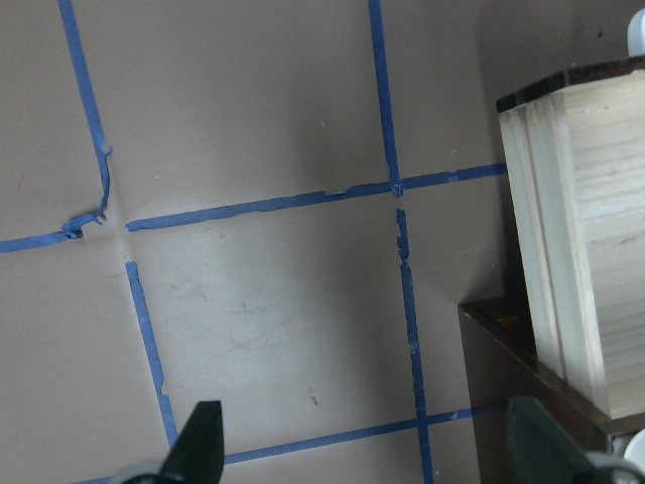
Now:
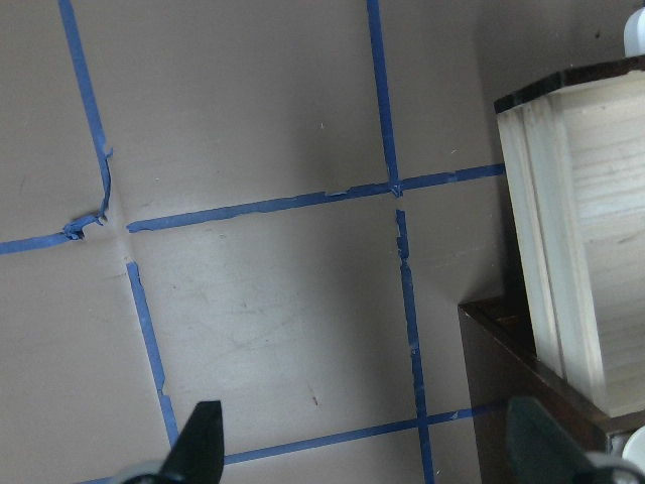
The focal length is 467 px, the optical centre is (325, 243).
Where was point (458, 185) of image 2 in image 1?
[458, 184]
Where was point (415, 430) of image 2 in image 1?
[415, 430]
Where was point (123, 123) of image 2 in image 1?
[122, 121]
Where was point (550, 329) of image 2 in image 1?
[551, 330]
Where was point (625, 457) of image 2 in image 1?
[626, 458]
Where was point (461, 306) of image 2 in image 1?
[461, 306]
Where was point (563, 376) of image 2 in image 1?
[564, 377]
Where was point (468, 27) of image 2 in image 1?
[469, 26]
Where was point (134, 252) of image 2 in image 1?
[133, 251]
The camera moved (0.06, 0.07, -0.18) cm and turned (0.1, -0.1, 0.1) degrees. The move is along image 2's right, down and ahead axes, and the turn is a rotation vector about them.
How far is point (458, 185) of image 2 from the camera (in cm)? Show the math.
Same point in image 1: (458, 184)
Lens distortion: small
With the camera's turn undone = (458, 184) rotated by (-0.1, 0.1, -0.1) degrees = (459, 185)
Disparity in x = 459 − 458 = 1 px, too small to triangulate
Estimated depth ≈ 42.3 cm
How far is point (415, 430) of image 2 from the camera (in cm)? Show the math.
Same point in image 1: (415, 430)
Lens distortion: small
With the camera's turn undone = (415, 430) rotated by (-0.1, 0.1, -0.1) degrees = (416, 431)
Disparity in x = 416 − 415 = 1 px, too small to triangulate
Estimated depth ≈ 46.9 cm
